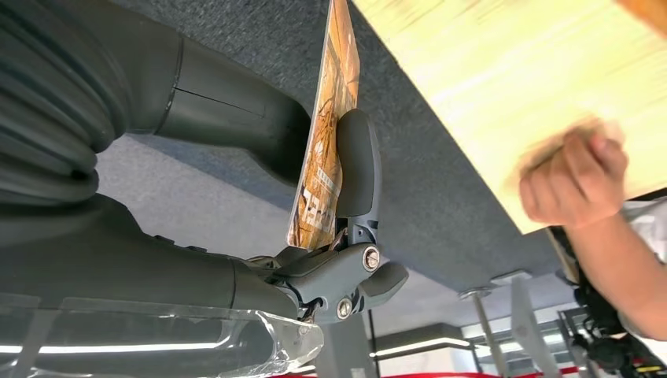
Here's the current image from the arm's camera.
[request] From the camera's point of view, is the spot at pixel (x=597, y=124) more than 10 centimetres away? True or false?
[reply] true
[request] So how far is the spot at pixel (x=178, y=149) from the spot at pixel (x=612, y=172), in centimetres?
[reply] approx 140.3 centimetres
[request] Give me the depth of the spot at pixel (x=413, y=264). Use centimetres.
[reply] 276.8 centimetres from the camera.
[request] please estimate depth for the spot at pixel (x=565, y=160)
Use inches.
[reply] 12.3 inches or so.
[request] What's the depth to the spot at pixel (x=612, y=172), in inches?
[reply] Close to 11.8 inches.
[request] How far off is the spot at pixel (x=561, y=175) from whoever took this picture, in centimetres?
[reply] Approximately 31.3 centimetres.
